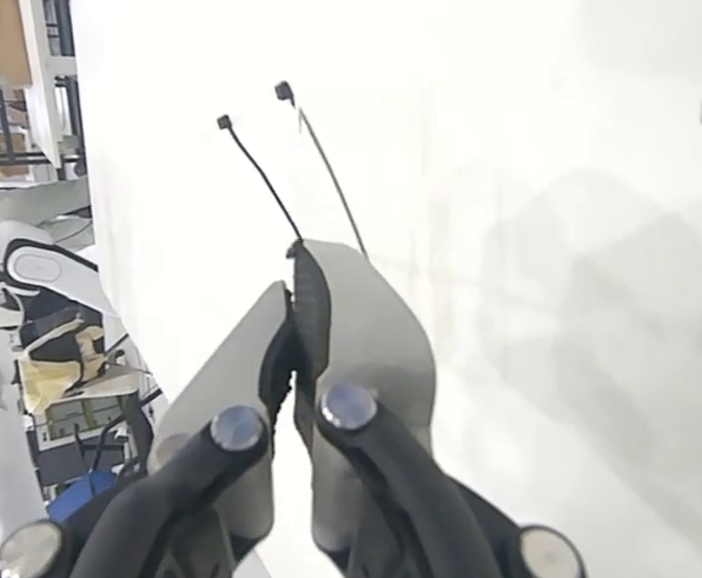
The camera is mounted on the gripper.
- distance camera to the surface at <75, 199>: 81 inches
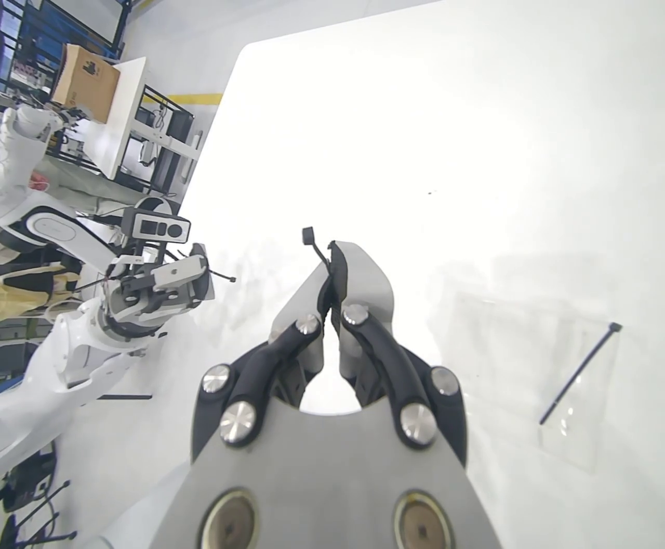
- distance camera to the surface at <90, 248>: 54 inches
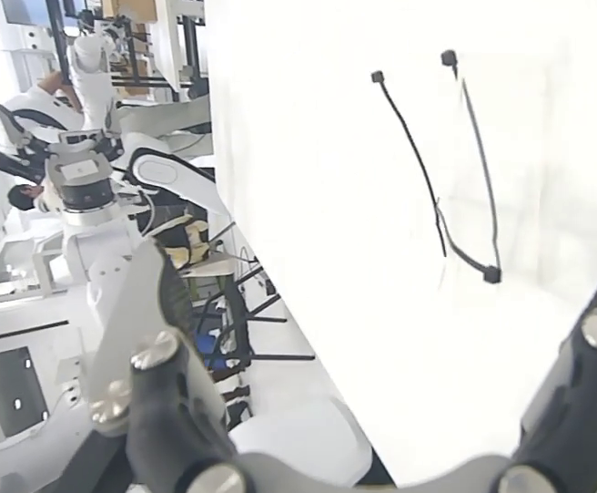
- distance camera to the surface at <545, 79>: 5 inches
